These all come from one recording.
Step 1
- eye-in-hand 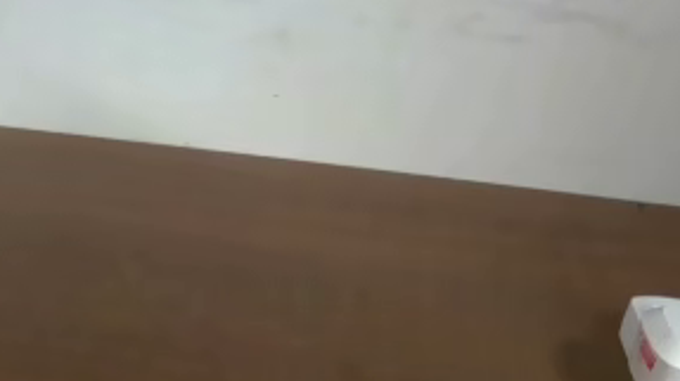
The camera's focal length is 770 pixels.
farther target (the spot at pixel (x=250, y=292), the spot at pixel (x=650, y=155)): the spot at pixel (x=650, y=155)
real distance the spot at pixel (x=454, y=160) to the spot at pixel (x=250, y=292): 24 centimeters
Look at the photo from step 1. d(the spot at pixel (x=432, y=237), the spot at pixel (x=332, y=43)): 16 centimeters
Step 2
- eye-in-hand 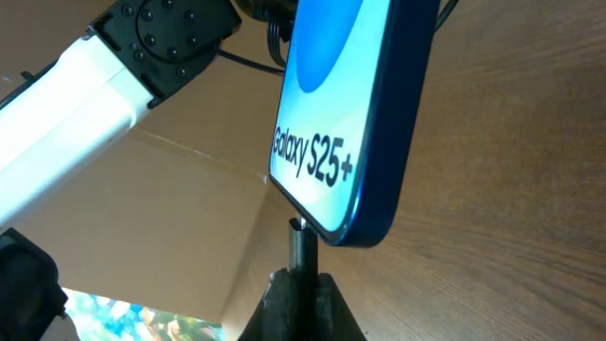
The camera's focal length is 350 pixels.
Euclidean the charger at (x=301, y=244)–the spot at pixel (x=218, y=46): 18 centimeters
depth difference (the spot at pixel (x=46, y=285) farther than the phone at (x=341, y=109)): 24 centimeters
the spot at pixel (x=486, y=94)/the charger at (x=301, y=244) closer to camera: the charger at (x=301, y=244)
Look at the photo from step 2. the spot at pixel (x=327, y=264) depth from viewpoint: 49 centimeters
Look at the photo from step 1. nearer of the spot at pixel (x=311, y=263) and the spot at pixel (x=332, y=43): the spot at pixel (x=311, y=263)
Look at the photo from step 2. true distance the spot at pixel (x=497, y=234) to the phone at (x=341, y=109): 24 centimeters
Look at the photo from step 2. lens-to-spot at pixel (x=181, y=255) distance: 91 centimeters
